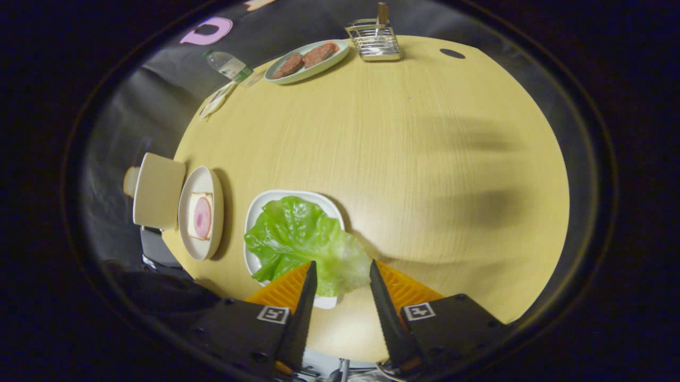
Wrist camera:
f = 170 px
A straight line from the lettuce leaf at 297,241 to the point at 212,267 would be 249 millimetres long.
The camera sees the counter at 404,159 at a depth of 180 millimetres.
In camera coordinates, the bread slice at 197,231 has a depth of 251 millimetres.
Relative to the camera, the lettuce leaf at 297,241 sits at a depth of 178 millimetres.
Measured from the camera, the point at 431,252 is 154 millimetres away.
Of the point at 212,267 and the point at 459,235, the one in front from the camera's view is the point at 459,235.
The distance from the point at 427,292 to the point at 213,170 is 420 millimetres.
